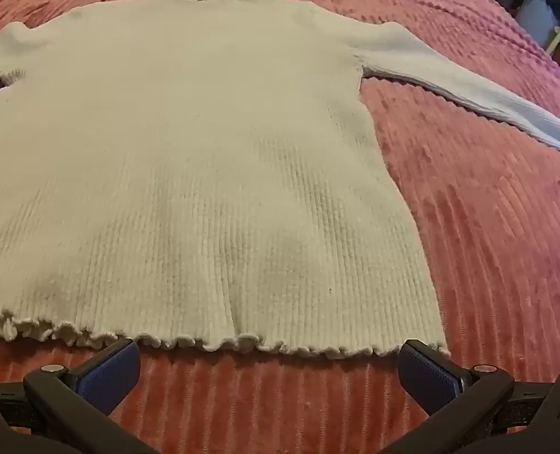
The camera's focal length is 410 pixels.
Input: Give the depth of the spot at (232,287) relative to the camera. No need to be exact.
Output: 237 millimetres
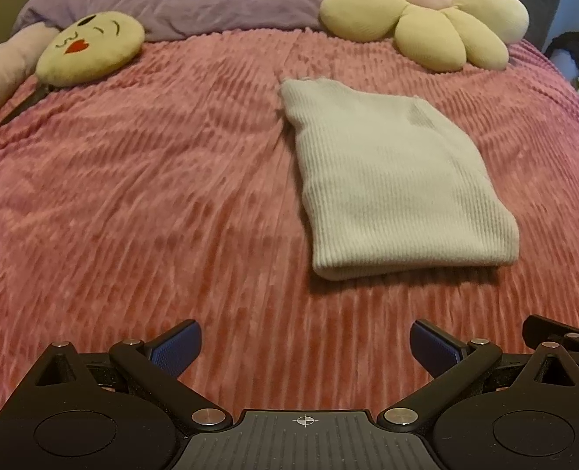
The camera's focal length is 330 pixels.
Input: Give the depth of the spot at (443,34) relative to the camera. No need to be exact.
Output: 520 millimetres
